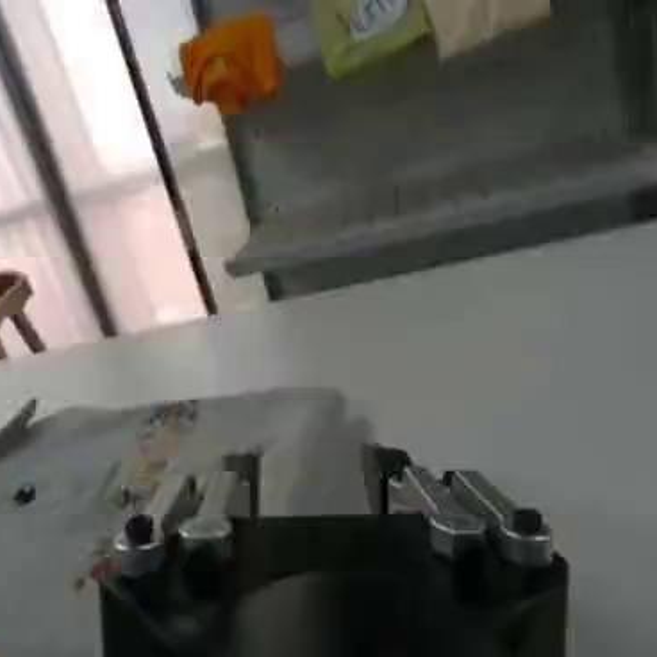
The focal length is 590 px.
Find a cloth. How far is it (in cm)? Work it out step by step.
Position in the image: (231, 58)
Endpoints: (184, 79), (279, 55)
Apparent size = sqrt((279 - 184)^2 + (79 - 55)^2) = 98 px
Actual size ≈ 18.8 cm
Distance = focal length * actual size / apparent size = 590 * 18.8 / 98 = 113.2 cm
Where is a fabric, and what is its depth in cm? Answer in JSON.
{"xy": [366, 27], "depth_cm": 101.9}
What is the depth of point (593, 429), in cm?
30.6
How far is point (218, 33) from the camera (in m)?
1.072
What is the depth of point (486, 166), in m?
1.350
